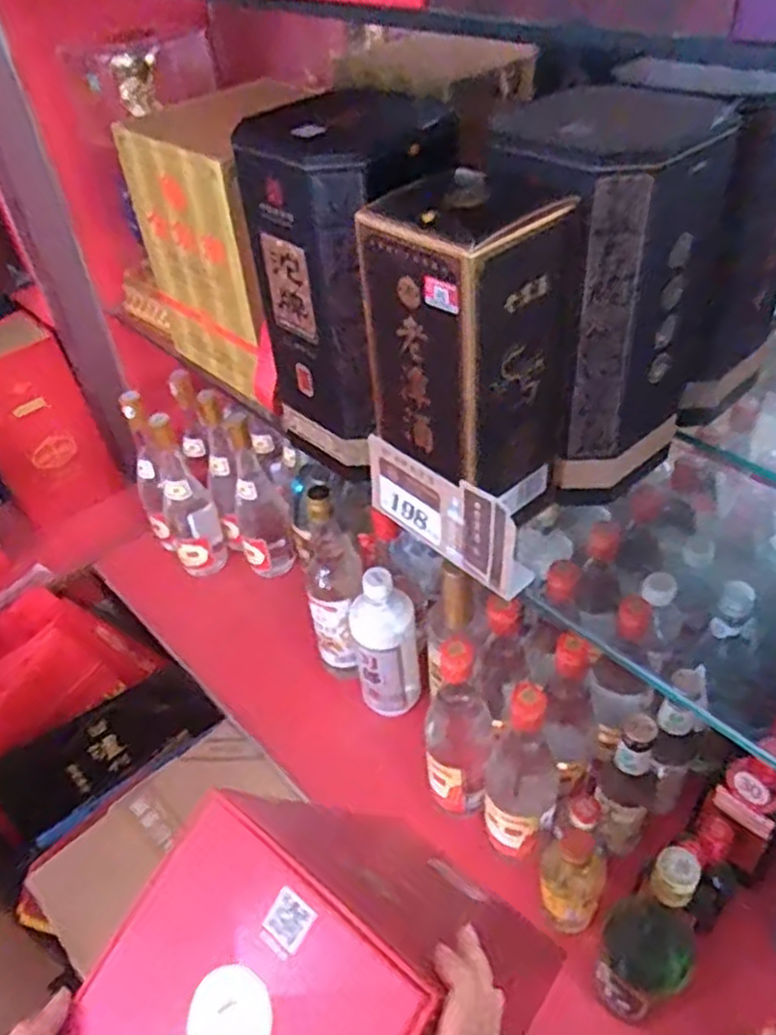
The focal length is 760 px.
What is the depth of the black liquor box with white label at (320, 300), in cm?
64.0
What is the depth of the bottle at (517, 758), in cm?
72.6
